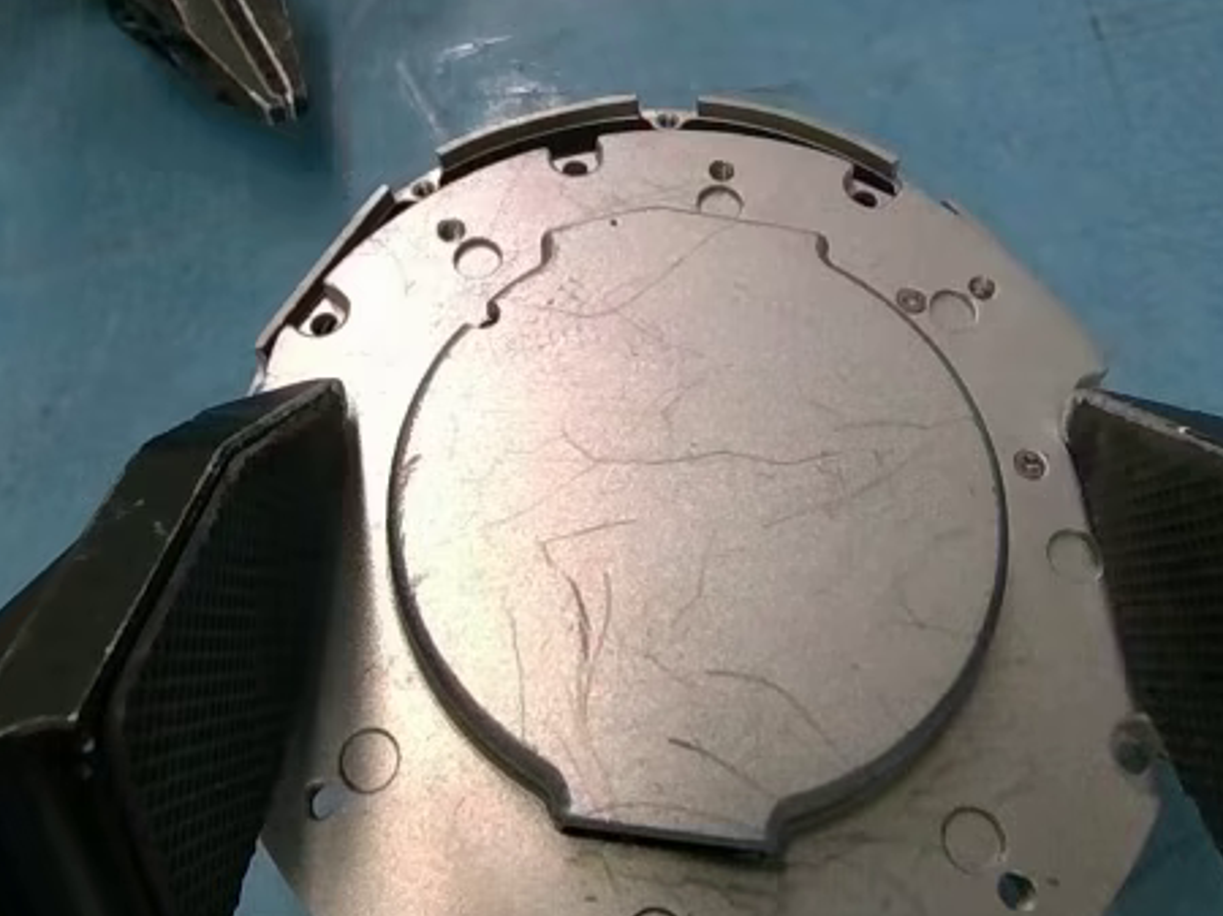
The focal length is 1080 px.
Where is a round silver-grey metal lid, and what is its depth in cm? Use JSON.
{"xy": [721, 648], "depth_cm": 8.4}
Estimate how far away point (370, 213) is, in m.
0.12
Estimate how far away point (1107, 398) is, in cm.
9.6
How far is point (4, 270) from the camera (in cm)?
18.6
